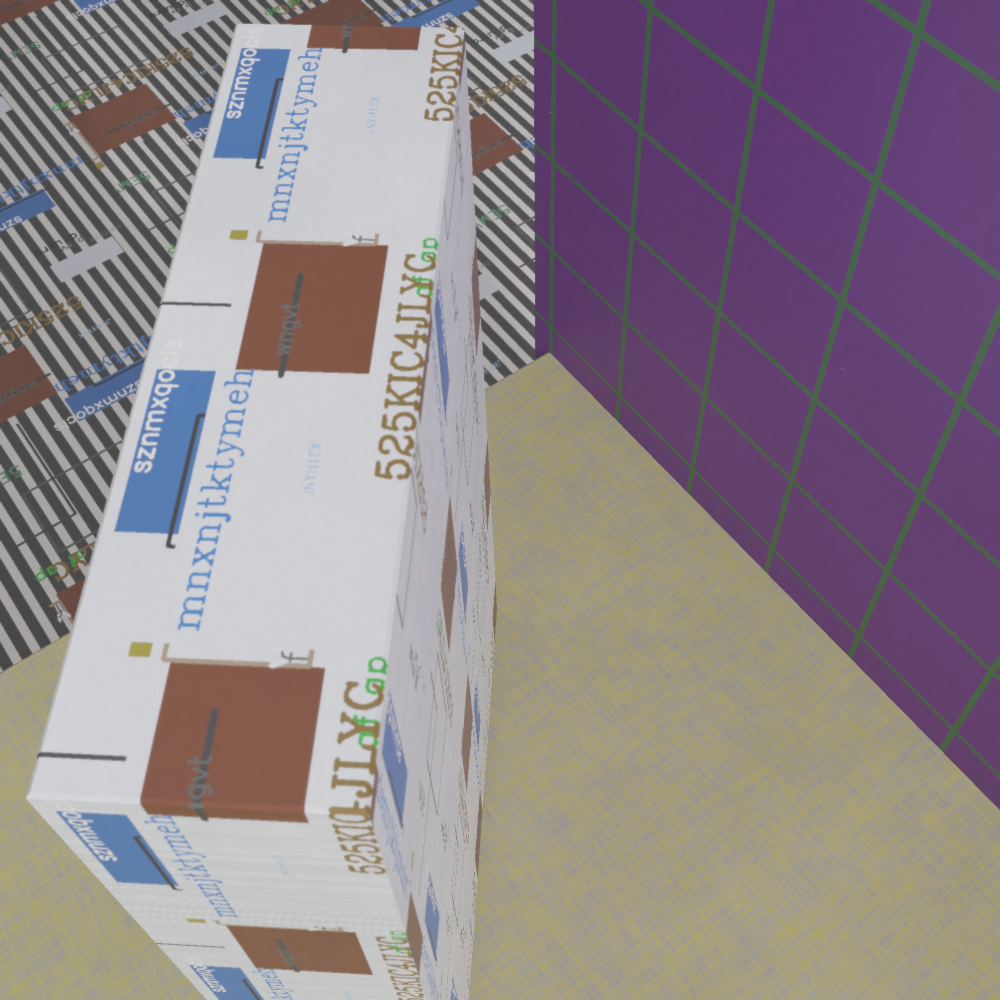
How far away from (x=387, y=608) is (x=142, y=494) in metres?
0.053

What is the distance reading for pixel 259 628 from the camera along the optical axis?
0.229 metres

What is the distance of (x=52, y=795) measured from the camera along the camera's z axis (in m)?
0.213

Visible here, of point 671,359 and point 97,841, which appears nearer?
point 97,841

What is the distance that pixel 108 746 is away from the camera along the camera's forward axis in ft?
0.713

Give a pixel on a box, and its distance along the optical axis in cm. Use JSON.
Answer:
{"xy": [299, 547], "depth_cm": 23.8}

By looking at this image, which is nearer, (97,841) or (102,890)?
(97,841)

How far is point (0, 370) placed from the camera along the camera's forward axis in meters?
1.767

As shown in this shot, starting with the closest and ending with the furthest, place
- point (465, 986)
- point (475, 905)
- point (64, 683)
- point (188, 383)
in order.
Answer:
point (64, 683), point (188, 383), point (465, 986), point (475, 905)

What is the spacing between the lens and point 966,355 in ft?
1.277

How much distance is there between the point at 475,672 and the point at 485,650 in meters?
0.050

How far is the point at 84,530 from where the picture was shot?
1.622 metres

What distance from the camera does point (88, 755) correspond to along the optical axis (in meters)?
0.216

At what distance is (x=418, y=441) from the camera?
0.844 feet

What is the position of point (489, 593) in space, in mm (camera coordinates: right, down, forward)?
(-4, 36, 505)

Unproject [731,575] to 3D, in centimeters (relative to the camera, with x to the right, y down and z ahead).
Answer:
(10.0, 3.3, 57.0)

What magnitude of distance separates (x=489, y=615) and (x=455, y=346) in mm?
202

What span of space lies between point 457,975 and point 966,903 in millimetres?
202
